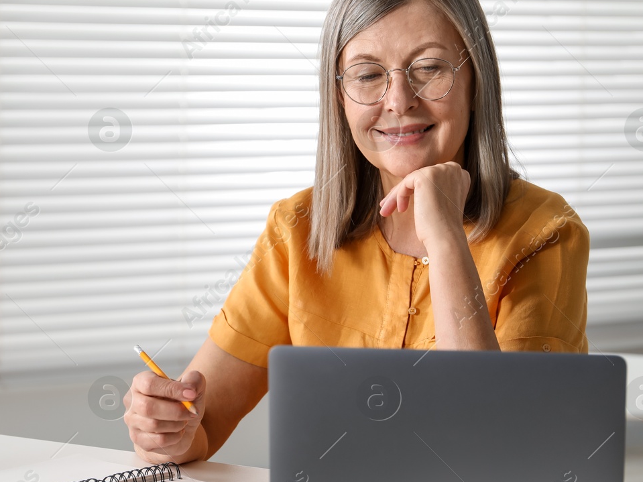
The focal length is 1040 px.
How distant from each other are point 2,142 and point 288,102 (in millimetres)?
1020

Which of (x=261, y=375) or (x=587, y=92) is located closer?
(x=261, y=375)

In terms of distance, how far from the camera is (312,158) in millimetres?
3830

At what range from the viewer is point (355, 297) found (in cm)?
170

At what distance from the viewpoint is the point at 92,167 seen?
346 centimetres

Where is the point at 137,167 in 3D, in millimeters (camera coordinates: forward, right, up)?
(3534, -631, 254)

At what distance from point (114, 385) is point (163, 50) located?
46.1 inches

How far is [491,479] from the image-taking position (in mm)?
978

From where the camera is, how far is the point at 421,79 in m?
1.63

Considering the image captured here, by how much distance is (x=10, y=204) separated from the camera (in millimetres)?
3342

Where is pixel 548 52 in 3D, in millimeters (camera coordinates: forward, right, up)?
(4333, 921, 768)

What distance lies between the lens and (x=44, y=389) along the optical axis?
3.49 meters

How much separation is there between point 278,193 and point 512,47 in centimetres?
121

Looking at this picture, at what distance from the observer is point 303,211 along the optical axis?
1.78 m

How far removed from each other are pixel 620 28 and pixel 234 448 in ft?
7.84

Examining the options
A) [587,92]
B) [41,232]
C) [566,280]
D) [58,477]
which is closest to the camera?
[58,477]

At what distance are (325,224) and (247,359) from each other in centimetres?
26

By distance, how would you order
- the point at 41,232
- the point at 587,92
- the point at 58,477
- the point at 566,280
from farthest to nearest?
the point at 587,92, the point at 41,232, the point at 566,280, the point at 58,477

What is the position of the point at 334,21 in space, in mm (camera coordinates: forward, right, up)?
(1677, 20, 351)

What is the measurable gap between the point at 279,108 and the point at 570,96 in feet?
4.46

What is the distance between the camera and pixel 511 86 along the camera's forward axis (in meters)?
4.26
